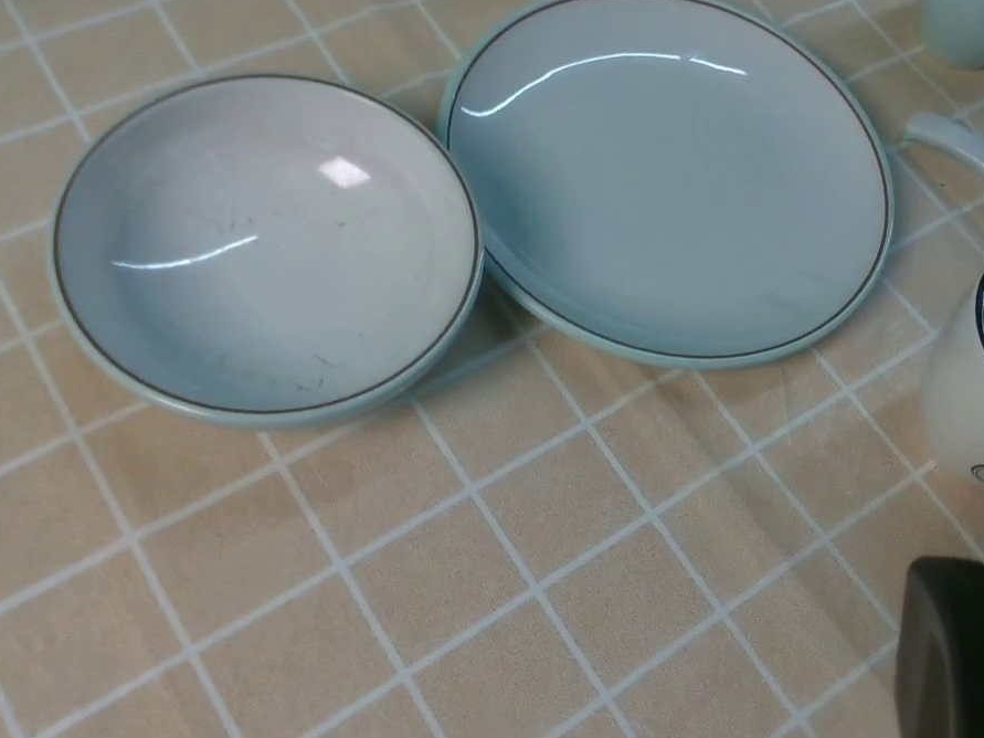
Question: How about the bowl at pixel (266, 261), does it exceed 28 cm across? (Y/N)
Answer: N

Question: Please tell me the depth of the bowl at pixel (266, 261) as seen from the camera. In cm, please. Tell me briefly.
Answer: It's about 35.2 cm away.

